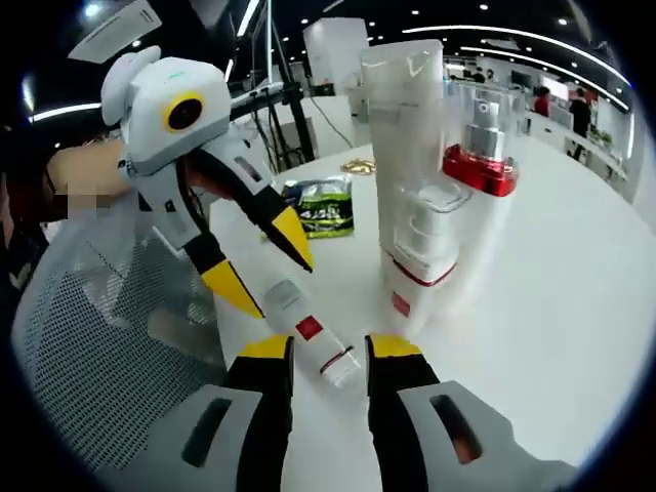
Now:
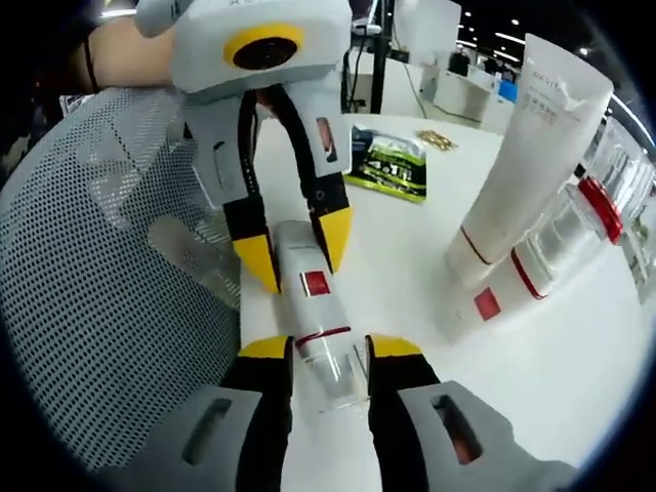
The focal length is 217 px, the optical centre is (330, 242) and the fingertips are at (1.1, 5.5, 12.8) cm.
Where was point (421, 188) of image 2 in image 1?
[350, 219]
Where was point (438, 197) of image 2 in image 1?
[367, 222]
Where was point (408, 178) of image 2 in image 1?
[337, 216]
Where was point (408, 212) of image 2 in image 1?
[344, 246]
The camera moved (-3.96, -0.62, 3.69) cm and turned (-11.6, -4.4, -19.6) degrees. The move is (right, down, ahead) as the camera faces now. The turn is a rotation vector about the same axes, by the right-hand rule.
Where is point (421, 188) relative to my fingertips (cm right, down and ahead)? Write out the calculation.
Same point in image 1: (350, 219)
Lens distortion: too large to triangulate
Depth by eye: about 21.9 cm
Right of the camera: about 10.1 cm
Down from the camera: about -6.0 cm
Offset = (right, down, depth) - fingertips = (10.1, -6.0, 21.9) - (1.1, 5.5, 12.8) = (9.0, -11.5, 9.1) cm
Would the fingertips close on that exact spot? no
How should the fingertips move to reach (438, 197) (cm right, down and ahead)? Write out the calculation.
Same point in image 1: (367, 222)
Lens distortion: too large to triangulate
Depth by eye: about 21.5 cm
Right of the camera: about 12.0 cm
Down from the camera: about -5.0 cm
Offset = (right, down, depth) - fingertips = (12.0, -5.0, 21.5) - (1.1, 5.5, 12.8) = (10.9, -10.5, 8.7) cm
Would the fingertips close on that exact spot? no
